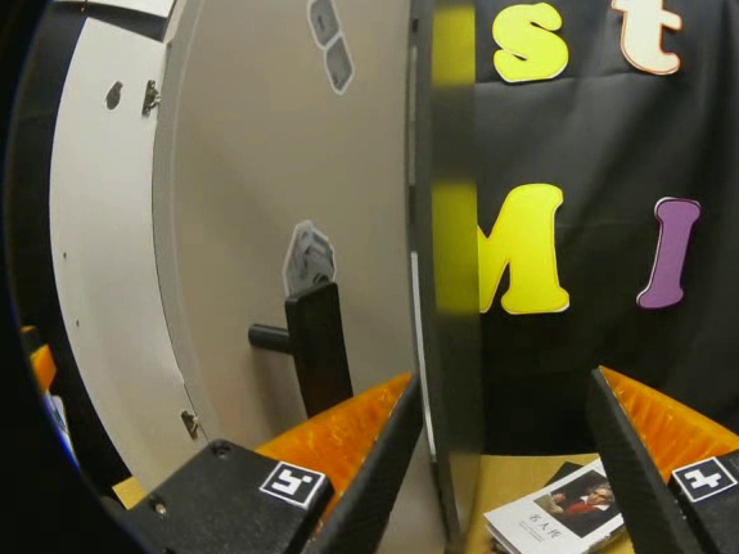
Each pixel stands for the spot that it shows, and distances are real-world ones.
Please determine how far apart the spot at pixel (688, 321) and the spot at pixel (274, 187) are.
Answer:
101.9 centimetres
Which object, the spot at pixel (675, 41) or the spot at pixel (699, 400), has more distance to the camera?
Answer:
the spot at pixel (699, 400)
The spot at pixel (653, 49) is how far from the camera?
Answer:
62.9 centimetres
From the spot at pixel (699, 400), how far is the spot at pixel (675, 41)?
Answer:
118.1 centimetres
Given the spot at pixel (688, 321) and the spot at pixel (274, 187), return the one closer to the camera.
Answer:
the spot at pixel (274, 187)
What's the distance from my viewpoint to the spot at pixel (562, 46)?
Answer:
72.1 centimetres
Please report the distance between the lens and the spot at pixel (608, 219).
Answer:
76.9 centimetres
